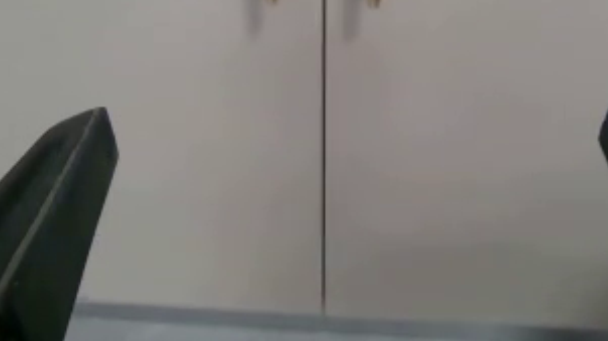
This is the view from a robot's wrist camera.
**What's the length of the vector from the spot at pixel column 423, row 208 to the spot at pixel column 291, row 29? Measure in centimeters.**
roughly 24.4 cm

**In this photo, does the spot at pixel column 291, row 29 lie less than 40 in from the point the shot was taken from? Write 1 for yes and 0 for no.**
1

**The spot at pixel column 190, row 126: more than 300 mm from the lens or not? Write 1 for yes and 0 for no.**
1

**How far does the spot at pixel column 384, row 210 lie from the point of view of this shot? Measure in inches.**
roughly 26.8 in

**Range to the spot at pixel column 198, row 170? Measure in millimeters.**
roughly 663 mm

